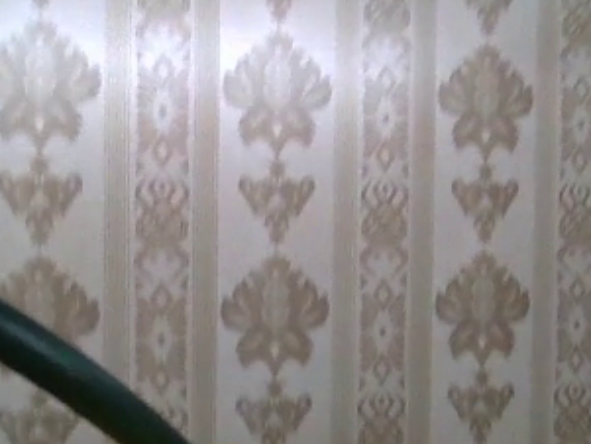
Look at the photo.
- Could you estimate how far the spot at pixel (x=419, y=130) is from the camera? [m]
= 0.495
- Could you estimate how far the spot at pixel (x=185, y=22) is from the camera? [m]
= 0.450
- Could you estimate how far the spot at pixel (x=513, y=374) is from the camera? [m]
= 0.521
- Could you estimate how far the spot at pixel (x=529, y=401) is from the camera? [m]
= 0.526
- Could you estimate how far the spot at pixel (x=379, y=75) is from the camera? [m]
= 0.486
